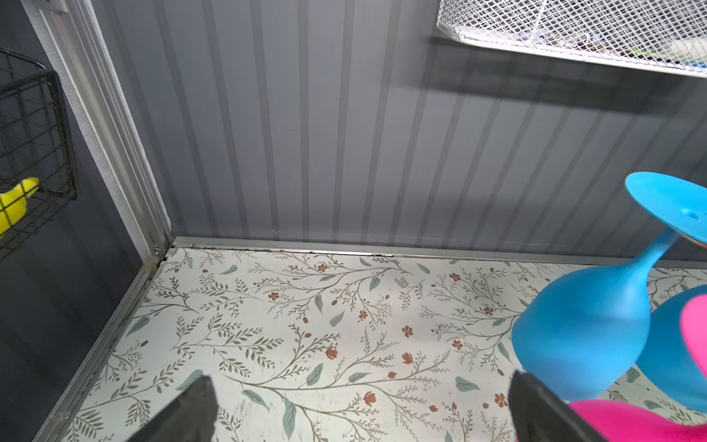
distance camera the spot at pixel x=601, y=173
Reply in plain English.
The spot at pixel x=601, y=173 is at a depth of 0.511 meters.
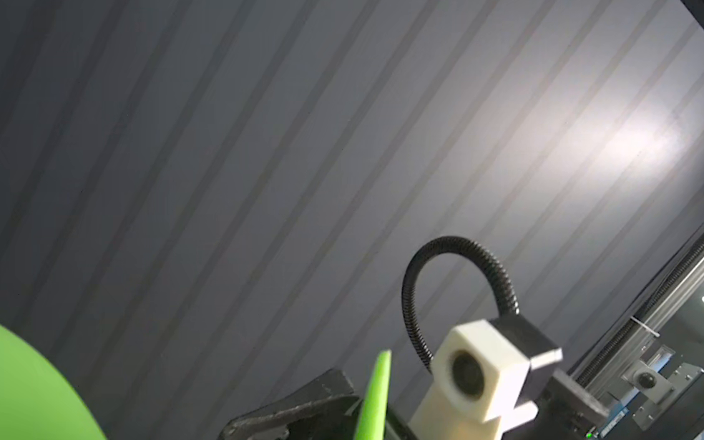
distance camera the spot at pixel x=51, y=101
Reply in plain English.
The spot at pixel x=51, y=101 is at a depth of 0.574 meters.
